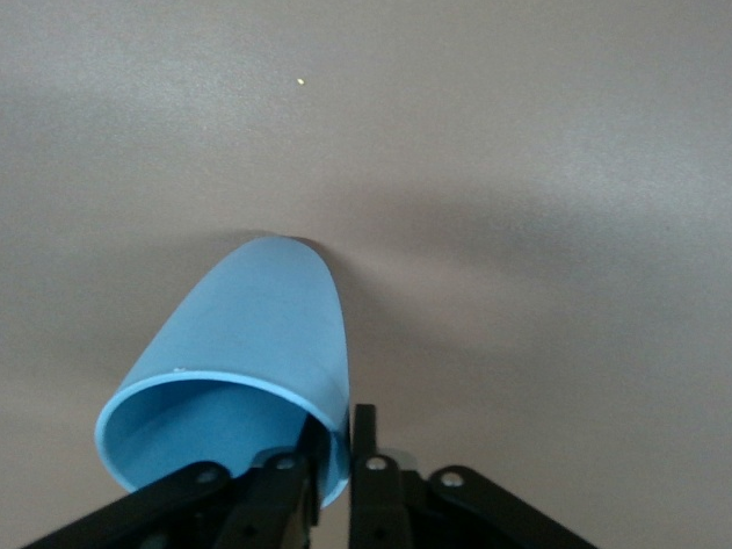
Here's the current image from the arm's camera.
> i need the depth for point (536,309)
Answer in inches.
around 9.6 in
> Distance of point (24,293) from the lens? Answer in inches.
around 9.2 in
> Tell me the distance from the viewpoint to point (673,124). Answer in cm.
around 22.1 cm
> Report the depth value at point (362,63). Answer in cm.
around 21.0 cm
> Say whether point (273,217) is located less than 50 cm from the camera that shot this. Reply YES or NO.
YES
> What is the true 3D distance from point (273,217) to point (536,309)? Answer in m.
around 0.148 m
